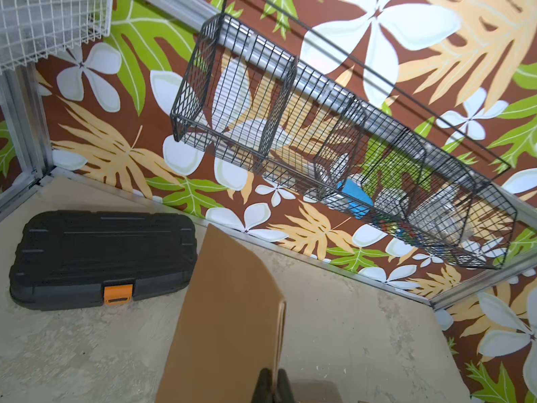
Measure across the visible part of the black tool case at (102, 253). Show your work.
Physical size ≈ 13.9 cm
Endpoints: (101, 211), (104, 303)
Size in the image = √((104 − 101)² + (303 − 211)²) = 92 px
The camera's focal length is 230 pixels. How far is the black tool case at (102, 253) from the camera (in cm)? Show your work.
Depth = focal length × physical size / size in the image = 230 × 13.9 / 92 = 34.8 cm
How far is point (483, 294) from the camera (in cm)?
68.7
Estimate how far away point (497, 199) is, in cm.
48.0
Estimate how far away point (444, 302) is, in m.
0.77
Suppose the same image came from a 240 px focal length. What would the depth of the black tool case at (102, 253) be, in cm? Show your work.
Depth = focal length × physical size / size in the image = 240 × 13.9 / 92 = 36.3 cm
